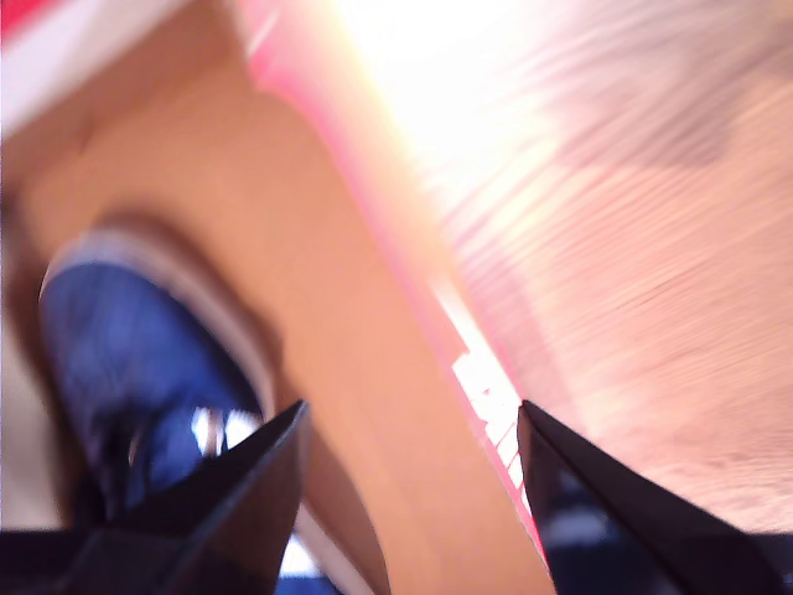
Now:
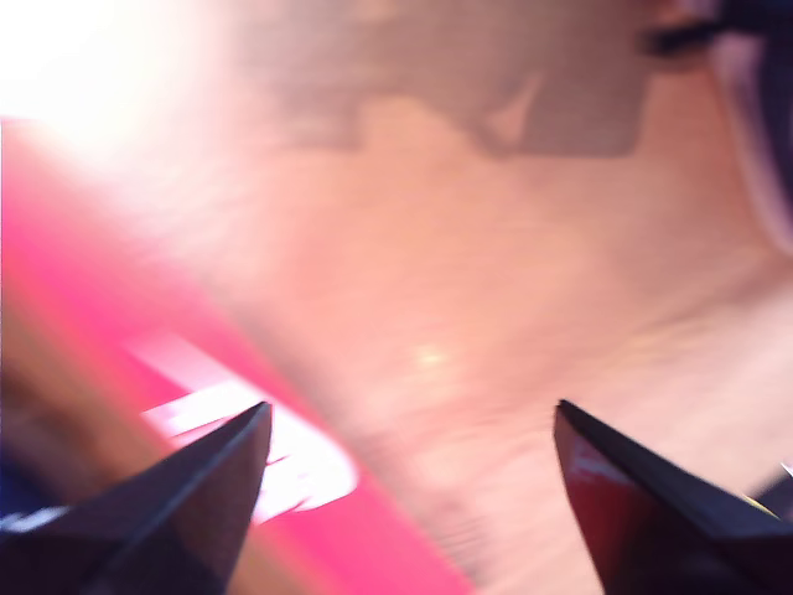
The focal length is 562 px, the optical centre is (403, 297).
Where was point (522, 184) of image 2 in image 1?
out of view
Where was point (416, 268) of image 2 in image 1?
[716, 275]
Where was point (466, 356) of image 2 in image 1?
[727, 386]
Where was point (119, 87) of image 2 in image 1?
out of view
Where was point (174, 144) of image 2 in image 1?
[494, 53]
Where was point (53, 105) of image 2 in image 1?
out of view
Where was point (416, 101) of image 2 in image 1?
out of view
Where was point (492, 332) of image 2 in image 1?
[770, 371]
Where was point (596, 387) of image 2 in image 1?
out of view
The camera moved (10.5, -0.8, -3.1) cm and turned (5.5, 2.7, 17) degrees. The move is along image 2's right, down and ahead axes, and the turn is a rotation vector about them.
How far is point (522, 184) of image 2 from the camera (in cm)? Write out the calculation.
Match in image 1: out of view, so can't triangulate
Estimated depth ≈ 25.7 cm
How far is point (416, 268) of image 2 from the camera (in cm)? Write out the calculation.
Match in image 1: (716, 275)
Lens distortion: small
Without the rotation = (716, 275) rotated by (-5.5, -2.7, -17) degrees = (669, 244)
Shift in x = 669 - 416 = 253 px
Pixels from centre = 669 - 403 = 266 px
Depth = (focal length × move right - pixels from centre × move ahead) / shift = (562 × 10.5 - 266 × (-3.1)) / 253 = (5901 - (-824.6)) / 253 = 6725.6 / 253 = 26.6 cm
